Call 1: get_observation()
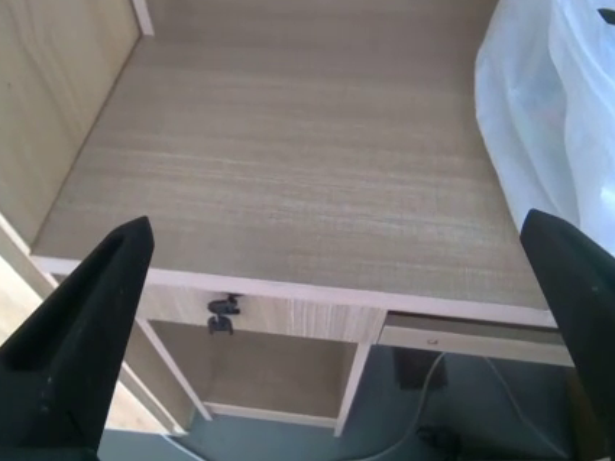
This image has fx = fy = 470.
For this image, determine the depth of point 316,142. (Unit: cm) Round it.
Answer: roughly 49 centimetres
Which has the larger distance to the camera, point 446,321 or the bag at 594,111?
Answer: point 446,321
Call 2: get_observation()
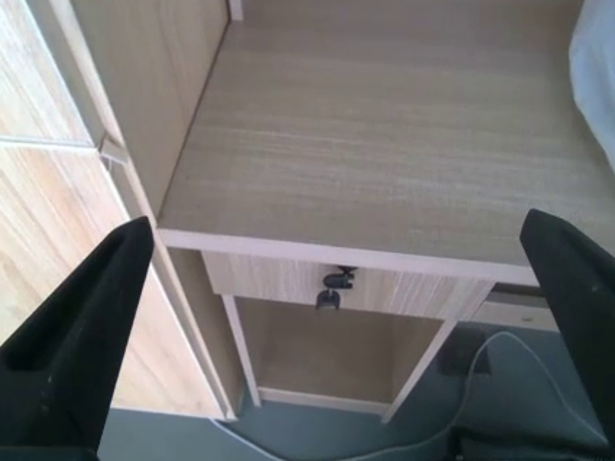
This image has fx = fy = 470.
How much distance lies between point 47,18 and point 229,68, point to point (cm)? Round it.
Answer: roughly 30 centimetres
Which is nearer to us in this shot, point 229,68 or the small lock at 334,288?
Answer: the small lock at 334,288
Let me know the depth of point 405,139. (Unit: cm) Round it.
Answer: roughly 49 centimetres
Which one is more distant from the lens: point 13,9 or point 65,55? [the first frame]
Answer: point 65,55
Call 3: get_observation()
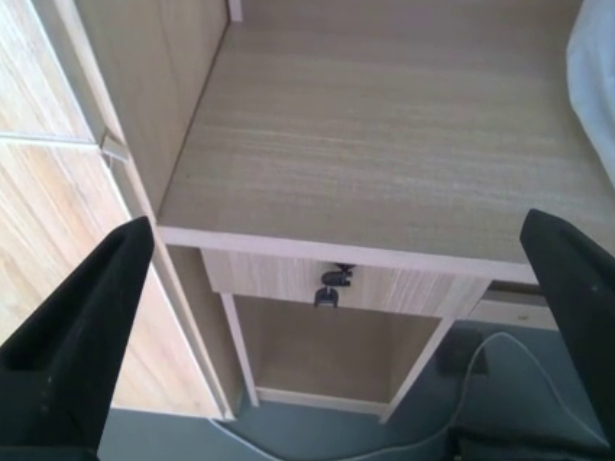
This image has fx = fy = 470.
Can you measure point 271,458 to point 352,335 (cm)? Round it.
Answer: roughly 30 centimetres
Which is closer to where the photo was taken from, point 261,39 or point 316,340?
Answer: point 261,39
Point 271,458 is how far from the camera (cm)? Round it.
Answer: roughly 95 centimetres
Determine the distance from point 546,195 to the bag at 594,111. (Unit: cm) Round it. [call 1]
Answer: roughly 7 centimetres
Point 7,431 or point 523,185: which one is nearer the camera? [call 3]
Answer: point 7,431
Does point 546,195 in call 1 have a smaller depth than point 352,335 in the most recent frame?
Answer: yes
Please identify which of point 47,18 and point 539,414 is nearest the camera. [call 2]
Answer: point 47,18
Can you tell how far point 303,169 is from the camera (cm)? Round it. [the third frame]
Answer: roughly 46 centimetres
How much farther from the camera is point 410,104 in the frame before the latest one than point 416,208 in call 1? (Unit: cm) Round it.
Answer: 8 centimetres
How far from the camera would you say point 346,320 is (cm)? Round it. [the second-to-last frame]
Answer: roughly 100 centimetres
